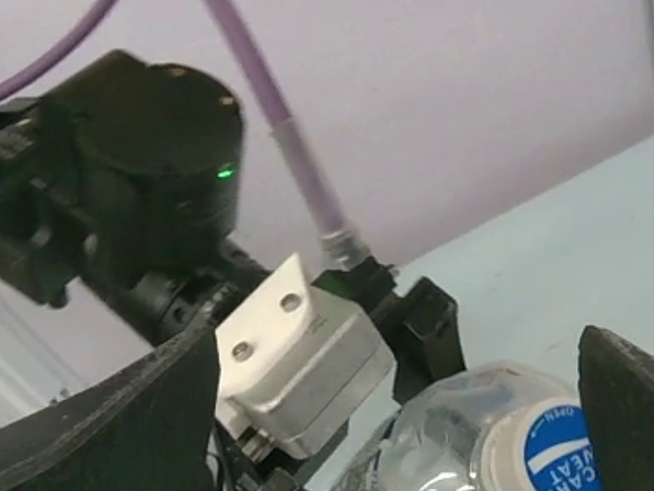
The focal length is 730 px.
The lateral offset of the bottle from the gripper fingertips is 1.9 cm right.
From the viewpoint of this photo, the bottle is 18.5 cm away.
